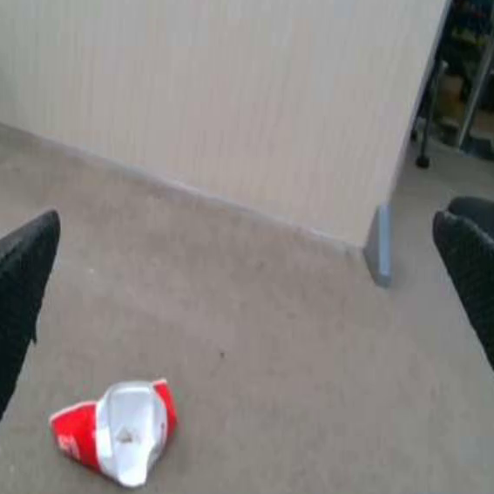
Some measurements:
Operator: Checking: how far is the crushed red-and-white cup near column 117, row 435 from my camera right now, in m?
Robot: Estimated at 0.504 m.
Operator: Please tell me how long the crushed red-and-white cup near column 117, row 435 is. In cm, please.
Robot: I'd put the crushed red-and-white cup near column 117, row 435 at 13.6 cm.
